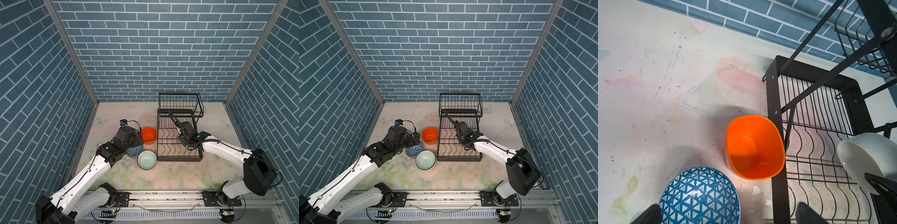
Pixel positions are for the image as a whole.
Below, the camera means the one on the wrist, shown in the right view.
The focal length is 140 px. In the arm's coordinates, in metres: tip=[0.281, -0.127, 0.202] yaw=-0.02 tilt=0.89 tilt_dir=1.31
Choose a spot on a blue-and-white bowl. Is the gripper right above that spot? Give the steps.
Blue-and-white bowl: pixel (699, 203)
Going straight down, the gripper lands at: (701, 194)
Offset right in the image ≈ -0.001 m
Offset up in the image ≈ -0.014 m
Image right, in the arm's axes = (cos(yaw), sin(yaw)) = (cos(-0.02), sin(-0.02)) = (1.000, -0.020)
Image up, in the arm's axes = (-sin(yaw), cos(yaw)) = (0.020, 1.000)
Move = offset right × image right + offset up × image up = -0.001 × (1.000, -0.020) + (-0.014) × (0.020, 1.000) = (-0.001, -0.014) m
Goal = tip + move = (0.281, -0.127) + (-0.001, -0.014) = (0.280, -0.141) m
Distance to move = √((-0.001)² + (-0.014)²) = 0.014 m
Lined up (within 0.02 m)? 0.014 < 0.02, so yes
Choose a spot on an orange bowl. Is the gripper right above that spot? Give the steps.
Orange bowl: pixel (755, 148)
Going straight down, the gripper lands at: (701, 194)
Offset right in the image ≈ 0.124 m
Offset up in the image ≈ 0.091 m
Image right, in the arm's axes = (cos(yaw), sin(yaw)) = (cos(-0.02), sin(-0.02)) = (1.000, -0.020)
Image up, in the arm's axes = (-sin(yaw), cos(yaw)) = (0.020, 1.000)
Move = offset right × image right + offset up × image up = 0.124 × (1.000, -0.020) + 0.091 × (0.020, 1.000) = (0.126, 0.089) m
Goal = tip + move = (0.281, -0.127) + (0.126, 0.089) = (0.407, -0.038) m
Distance to move = √(0.126² + 0.089²) = 0.154 m
Lined up (within 0.02 m)? 0.154 ≥ 0.02, so no
